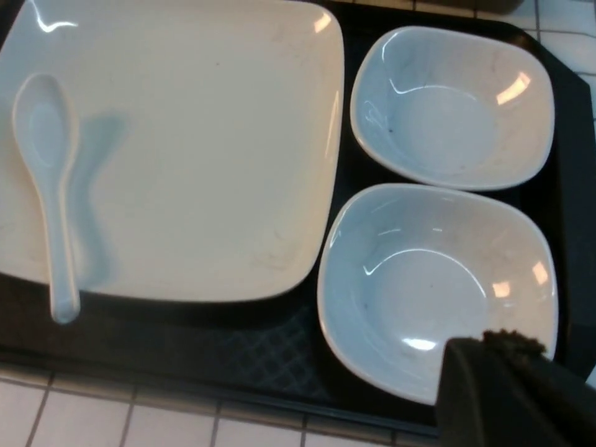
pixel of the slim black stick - Not found
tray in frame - Yes
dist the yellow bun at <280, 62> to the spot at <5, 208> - Not in the image
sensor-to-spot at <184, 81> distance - 41.4cm
